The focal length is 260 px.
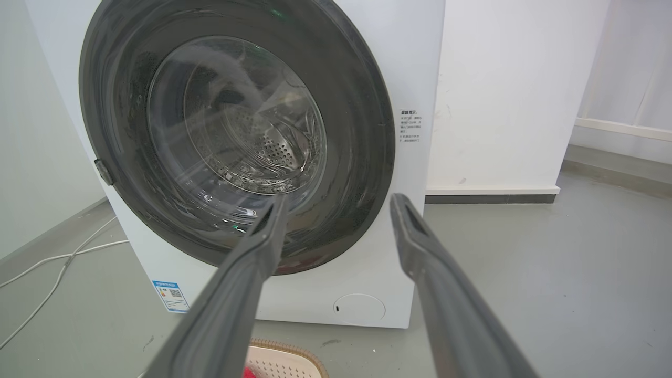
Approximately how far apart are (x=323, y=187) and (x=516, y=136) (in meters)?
0.850

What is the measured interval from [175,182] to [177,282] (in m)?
0.279

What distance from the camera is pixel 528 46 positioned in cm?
78.0

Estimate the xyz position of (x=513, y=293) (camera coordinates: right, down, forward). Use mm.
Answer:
(466, 276, 660)

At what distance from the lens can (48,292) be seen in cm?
79.2

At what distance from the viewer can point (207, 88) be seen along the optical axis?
424mm

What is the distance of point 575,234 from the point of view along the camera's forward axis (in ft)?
2.701

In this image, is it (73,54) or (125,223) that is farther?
(125,223)

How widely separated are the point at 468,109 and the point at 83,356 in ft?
4.292

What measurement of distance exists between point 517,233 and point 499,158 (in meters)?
0.282

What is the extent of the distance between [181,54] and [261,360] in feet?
1.700

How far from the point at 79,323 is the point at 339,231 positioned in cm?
81.7

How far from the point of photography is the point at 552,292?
651 millimetres

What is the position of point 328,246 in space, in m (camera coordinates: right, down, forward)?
(-0.008, 0.101, 0.445)

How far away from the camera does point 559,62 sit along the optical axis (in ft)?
2.586

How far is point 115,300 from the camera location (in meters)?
0.752

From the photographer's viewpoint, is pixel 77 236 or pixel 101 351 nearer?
pixel 101 351

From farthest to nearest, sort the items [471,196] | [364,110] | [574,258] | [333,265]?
1. [471,196]
2. [574,258]
3. [333,265]
4. [364,110]

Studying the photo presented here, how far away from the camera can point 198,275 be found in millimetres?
581

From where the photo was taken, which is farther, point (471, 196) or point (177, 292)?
point (471, 196)

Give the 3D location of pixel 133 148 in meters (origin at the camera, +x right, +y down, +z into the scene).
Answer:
(-0.338, -0.066, 0.431)

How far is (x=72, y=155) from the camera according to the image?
1.119 metres

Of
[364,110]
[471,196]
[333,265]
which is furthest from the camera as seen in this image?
[471,196]
